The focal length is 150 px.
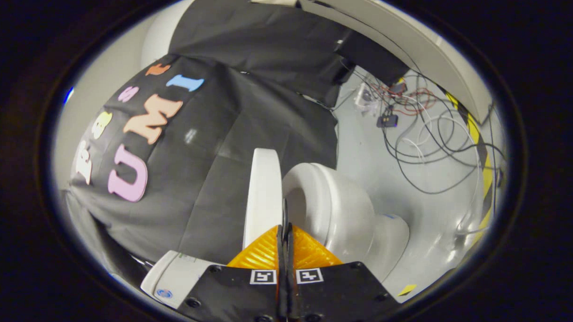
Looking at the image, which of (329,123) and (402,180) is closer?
(402,180)

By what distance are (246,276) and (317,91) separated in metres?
1.329

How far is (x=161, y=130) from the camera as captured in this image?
0.647 metres

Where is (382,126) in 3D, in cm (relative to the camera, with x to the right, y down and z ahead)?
(46.5, -19.7, 62.8)

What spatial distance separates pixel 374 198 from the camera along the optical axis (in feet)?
1.836

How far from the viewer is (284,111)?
99.6 cm

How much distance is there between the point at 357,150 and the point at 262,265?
854 millimetres

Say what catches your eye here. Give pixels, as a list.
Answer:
- bowl (337, 208)
- raised toilet lid (263, 194)

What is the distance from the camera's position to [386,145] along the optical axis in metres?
0.585

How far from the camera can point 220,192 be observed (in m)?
0.690

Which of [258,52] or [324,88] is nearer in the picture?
[258,52]

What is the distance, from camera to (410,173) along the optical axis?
0.420 metres

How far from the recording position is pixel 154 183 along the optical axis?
0.555 metres

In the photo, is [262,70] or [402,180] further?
[262,70]

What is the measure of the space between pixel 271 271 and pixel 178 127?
92.7cm

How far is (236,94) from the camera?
0.957 m

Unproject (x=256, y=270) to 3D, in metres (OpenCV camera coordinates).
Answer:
(-0.017, 0.069, 0.064)

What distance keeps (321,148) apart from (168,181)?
3.059ft
